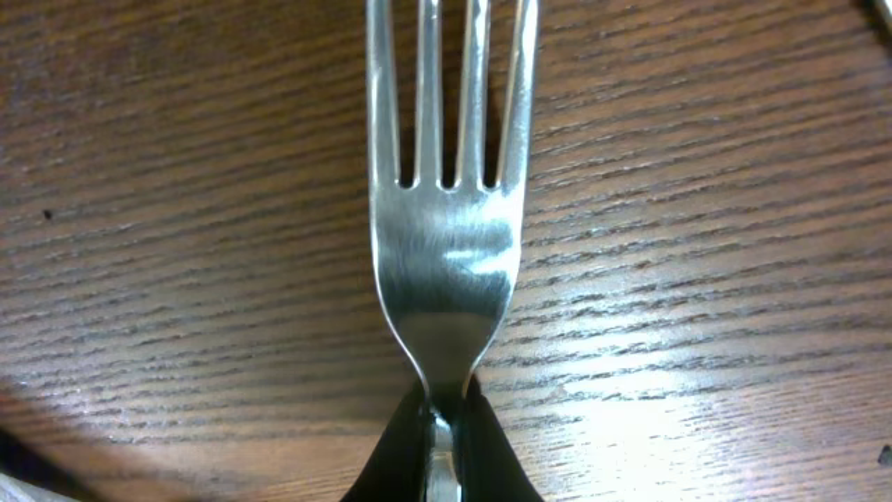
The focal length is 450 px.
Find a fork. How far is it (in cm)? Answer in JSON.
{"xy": [443, 223], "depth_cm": 7.8}
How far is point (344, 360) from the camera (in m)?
0.092
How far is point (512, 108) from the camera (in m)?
0.073
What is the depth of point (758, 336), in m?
0.091
